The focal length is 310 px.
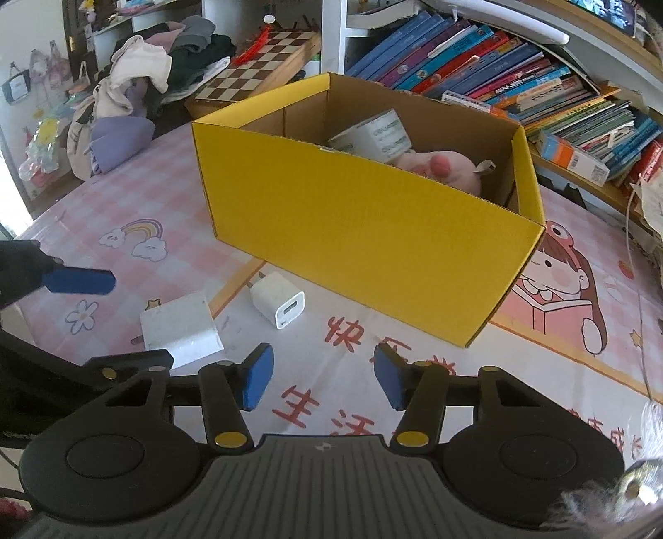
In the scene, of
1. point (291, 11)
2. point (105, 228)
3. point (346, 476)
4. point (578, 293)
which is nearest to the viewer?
point (346, 476)

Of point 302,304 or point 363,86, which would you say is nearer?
point 302,304

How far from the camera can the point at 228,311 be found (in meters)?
0.232

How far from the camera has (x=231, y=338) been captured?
0.708 feet

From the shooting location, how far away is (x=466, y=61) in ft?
1.366

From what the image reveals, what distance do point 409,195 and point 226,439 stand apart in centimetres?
14.1

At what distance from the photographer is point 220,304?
9.31 inches

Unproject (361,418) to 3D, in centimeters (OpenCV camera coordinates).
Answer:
(2.6, 9.0, 18.1)

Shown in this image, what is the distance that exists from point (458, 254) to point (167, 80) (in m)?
0.594

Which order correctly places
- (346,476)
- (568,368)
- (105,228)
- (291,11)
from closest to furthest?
(346,476), (568,368), (105,228), (291,11)

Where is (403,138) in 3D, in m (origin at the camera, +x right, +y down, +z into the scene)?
(0.087, -0.144, 0.293)

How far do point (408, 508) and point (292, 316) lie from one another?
0.193 metres

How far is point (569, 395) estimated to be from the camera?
18.0cm

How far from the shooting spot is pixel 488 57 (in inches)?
15.42

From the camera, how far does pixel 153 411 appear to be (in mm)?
61

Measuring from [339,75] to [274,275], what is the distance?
0.875ft

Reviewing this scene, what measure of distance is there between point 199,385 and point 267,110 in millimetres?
259

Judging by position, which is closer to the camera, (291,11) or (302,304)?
(302,304)

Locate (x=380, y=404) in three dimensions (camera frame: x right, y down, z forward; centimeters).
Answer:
(3.9, 8.3, 18.6)

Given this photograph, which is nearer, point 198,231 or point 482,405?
point 482,405

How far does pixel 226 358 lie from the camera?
0.674 ft

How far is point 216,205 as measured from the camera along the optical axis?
24.9cm

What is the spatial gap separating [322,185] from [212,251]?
0.143m
